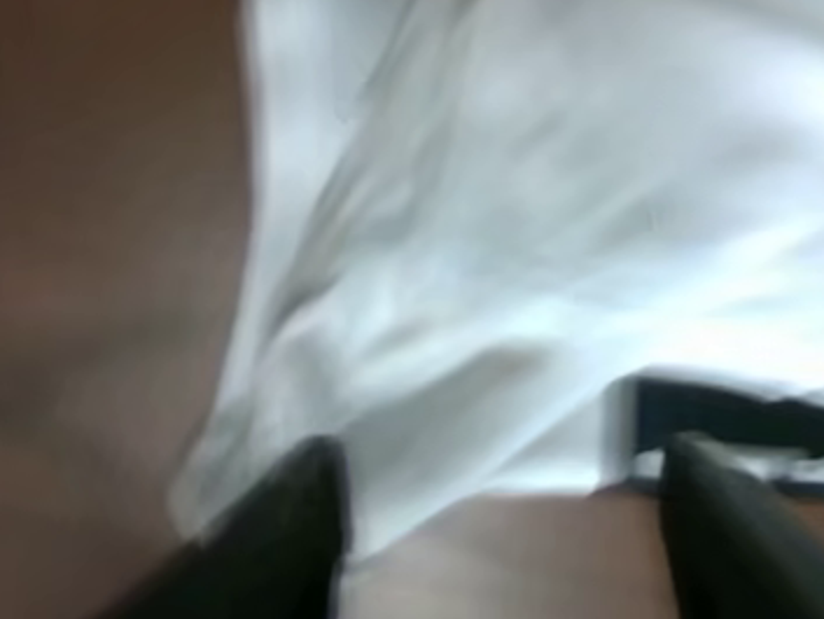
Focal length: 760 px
(1) Which way must you shift to be aligned with the white fabric at column 745, row 64: left or right?
1: right
2: left
Solution: 1: right
(2) Please report the up or down distance, in the wrist camera image, between the gripper's pointing line and the white fabric at column 745, row 64.
Solution: up: 14 mm
(3) Would the white fabric at column 745, row 64 remain out ahead of the end effector after it moves 70 mm forward?
1: No
2: Yes
Solution: 2: Yes
